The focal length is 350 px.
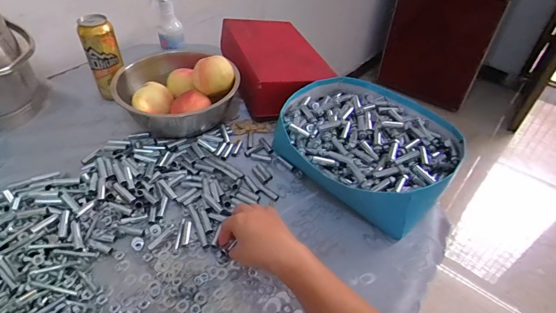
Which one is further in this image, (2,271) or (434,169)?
(434,169)

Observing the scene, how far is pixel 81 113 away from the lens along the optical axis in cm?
71.1

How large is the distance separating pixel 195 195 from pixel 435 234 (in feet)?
1.268

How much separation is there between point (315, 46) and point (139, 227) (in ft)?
6.056

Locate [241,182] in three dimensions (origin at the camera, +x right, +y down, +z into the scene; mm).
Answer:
(-64, 44, 599)

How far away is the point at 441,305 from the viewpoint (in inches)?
48.05

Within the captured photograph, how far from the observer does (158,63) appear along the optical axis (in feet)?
2.291

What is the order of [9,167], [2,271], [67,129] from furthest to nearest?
1. [67,129]
2. [9,167]
3. [2,271]

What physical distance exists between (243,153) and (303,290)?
31.6cm

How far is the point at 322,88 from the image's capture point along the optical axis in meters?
0.689

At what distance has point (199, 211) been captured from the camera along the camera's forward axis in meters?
0.545

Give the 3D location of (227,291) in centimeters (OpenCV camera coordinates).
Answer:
(-6.7, 18.0, 46.2)

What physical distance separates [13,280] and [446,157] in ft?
2.137

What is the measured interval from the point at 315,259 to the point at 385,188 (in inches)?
6.81

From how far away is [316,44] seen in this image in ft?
6.945

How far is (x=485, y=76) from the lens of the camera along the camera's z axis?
228.4cm

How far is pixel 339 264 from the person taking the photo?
505mm

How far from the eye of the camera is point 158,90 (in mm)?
673

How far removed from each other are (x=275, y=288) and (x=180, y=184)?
24.2 cm

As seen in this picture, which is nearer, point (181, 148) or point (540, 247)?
point (181, 148)

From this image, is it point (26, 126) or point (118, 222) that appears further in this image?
point (26, 126)

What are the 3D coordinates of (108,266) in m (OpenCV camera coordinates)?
(-0.235, 0.152, 0.482)

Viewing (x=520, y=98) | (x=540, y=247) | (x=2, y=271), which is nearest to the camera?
(x=2, y=271)
